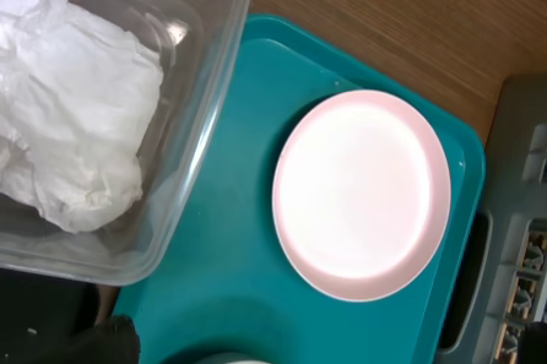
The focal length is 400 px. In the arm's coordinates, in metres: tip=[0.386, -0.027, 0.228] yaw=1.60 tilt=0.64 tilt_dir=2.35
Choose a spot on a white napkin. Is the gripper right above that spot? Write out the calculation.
White napkin: at (47, 97)
Spot straight below the gripper: (181, 227)
Gap right in the image ≈ -0.080 m
Gap up in the image ≈ 0.083 m
Image right, in the arm's axes = (cos(yaw), sin(yaw)) = (cos(1.60), sin(1.60)) = (-0.029, 1.000)
Image up, in the arm's axes = (-sin(yaw), cos(yaw)) = (-1.000, -0.029)
Move = gap right · image right + gap up · image up = -0.080 · (-0.029, 1.000) + 0.083 · (-1.000, -0.029) = (-0.081, -0.082) m
Goal = tip + move = (0.386, -0.027) + (-0.081, -0.082) = (0.305, -0.109) m
Length of the move = √((-0.081)² + (-0.082)²) = 0.115 m
Lined up (within 0.02 m)? 0.115 ≥ 0.02, so no
